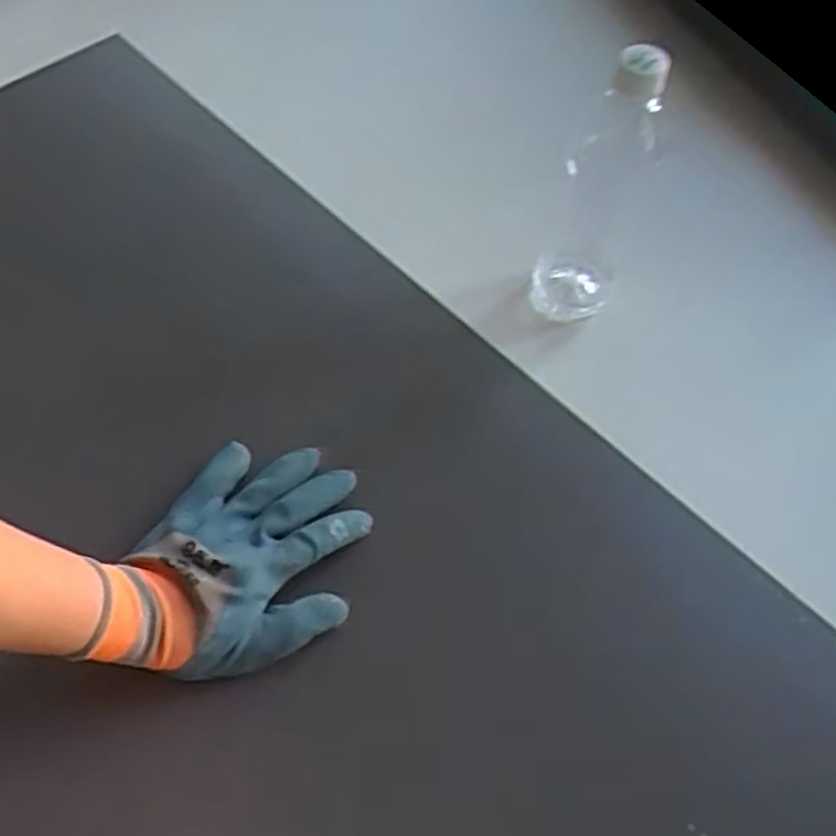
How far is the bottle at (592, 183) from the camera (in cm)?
59.4
